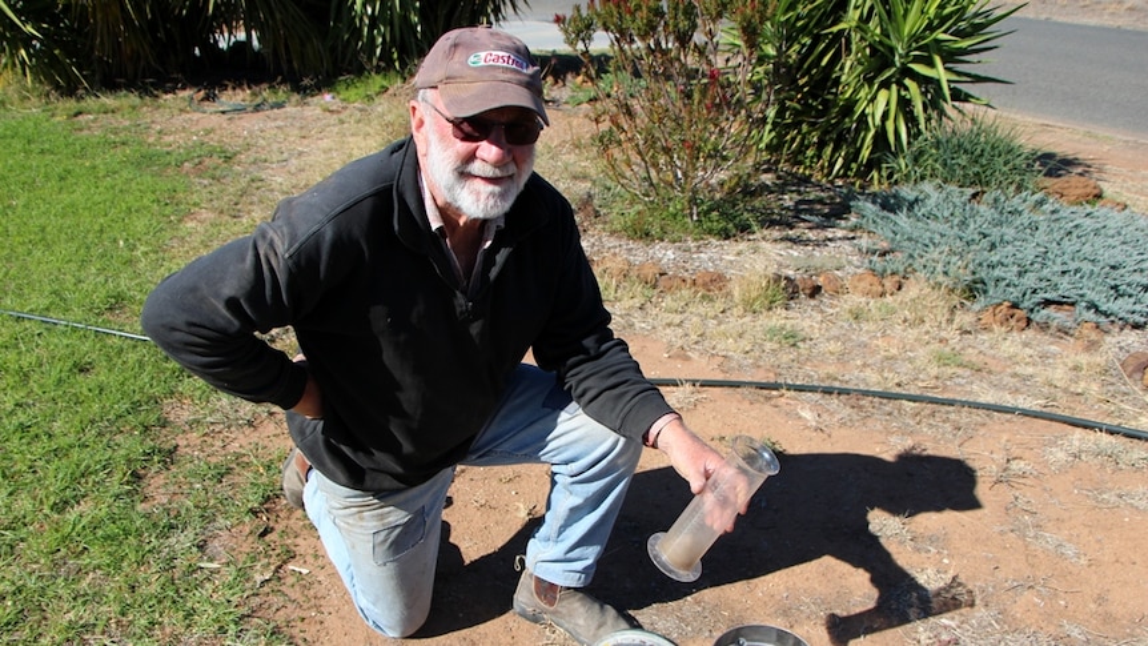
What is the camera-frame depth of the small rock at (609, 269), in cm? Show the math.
Edge pixels: (592, 263), (630, 270)
Real size parallel to the image plane: about 20.6 cm
Size in pixels = sqrt((630 - 592)^2 + (270 - 263)^2) = 39 px
Focal length: about 910 px
Distance = focal length * real size / size in pixels = 910 * 20.6 / 39 = 480.7 cm
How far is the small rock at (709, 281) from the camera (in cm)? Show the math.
Edge pixels: (693, 281), (729, 281)
Real size parallel to the image plane: about 18.7 cm
Size in pixels = 729 - 693 = 36 px
Distance = focal length * real size / size in pixels = 910 * 18.7 / 36 = 472.7 cm
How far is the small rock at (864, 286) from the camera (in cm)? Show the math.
Edge pixels: (847, 284), (883, 284)
Real size parallel to the image plane: about 19.0 cm
Size in pixels = 883 - 847 = 36 px
Distance = focal length * real size / size in pixels = 910 * 19.0 / 36 = 480.3 cm
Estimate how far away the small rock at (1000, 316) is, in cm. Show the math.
Edge pixels: (978, 316), (1029, 321)
Real size parallel to the image plane: about 25.3 cm
Size in pixels = sqrt((1029 - 978)^2 + (321 - 316)^2) = 51 px
Distance = focal length * real size / size in pixels = 910 * 25.3 / 51 = 451.4 cm
